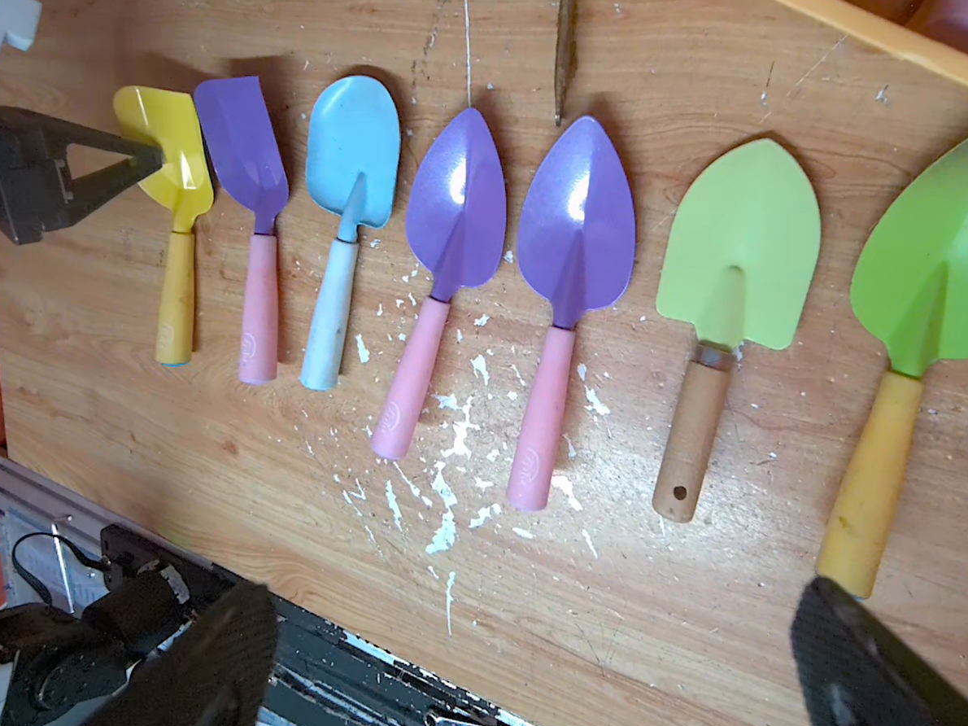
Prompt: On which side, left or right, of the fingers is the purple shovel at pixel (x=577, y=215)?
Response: right

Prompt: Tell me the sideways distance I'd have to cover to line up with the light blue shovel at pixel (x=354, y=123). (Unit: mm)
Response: left: 122 millimetres

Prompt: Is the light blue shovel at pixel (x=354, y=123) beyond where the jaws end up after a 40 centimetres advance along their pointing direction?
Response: nope

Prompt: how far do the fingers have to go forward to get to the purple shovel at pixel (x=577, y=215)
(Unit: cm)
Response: 24 centimetres

